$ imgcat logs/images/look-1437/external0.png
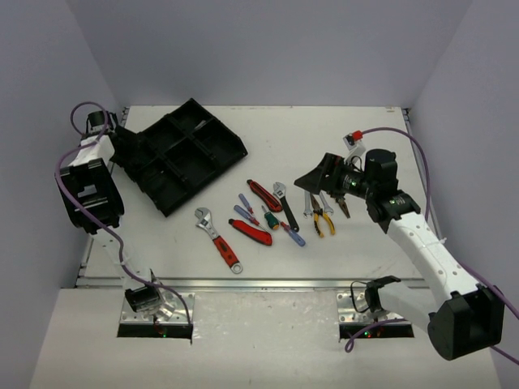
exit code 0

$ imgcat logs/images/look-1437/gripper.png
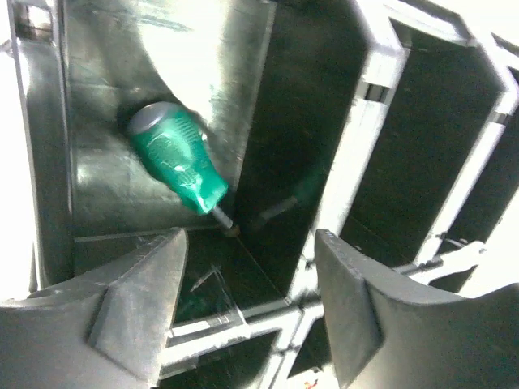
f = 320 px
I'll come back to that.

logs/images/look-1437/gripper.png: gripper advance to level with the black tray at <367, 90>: 3 cm
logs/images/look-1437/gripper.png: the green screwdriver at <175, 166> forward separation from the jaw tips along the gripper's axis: 3 cm
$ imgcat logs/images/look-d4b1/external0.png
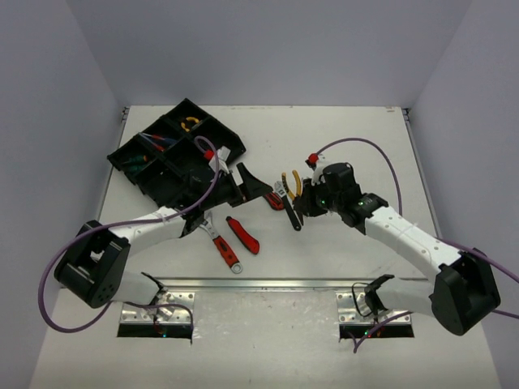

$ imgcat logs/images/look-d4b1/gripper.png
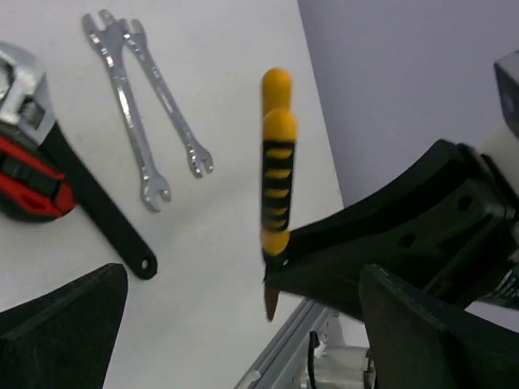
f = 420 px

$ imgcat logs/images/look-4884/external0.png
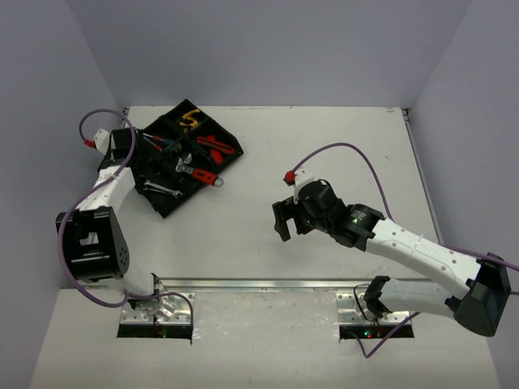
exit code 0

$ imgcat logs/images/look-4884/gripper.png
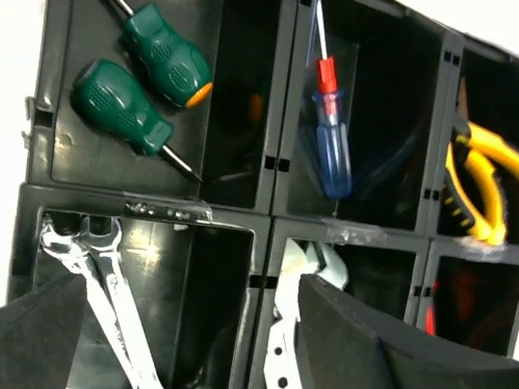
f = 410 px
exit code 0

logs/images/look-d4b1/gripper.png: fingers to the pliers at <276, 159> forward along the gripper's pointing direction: 5 cm
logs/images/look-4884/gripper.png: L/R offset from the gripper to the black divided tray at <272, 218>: 4 cm to the right
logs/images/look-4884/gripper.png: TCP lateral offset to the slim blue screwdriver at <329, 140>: 9 cm to the right
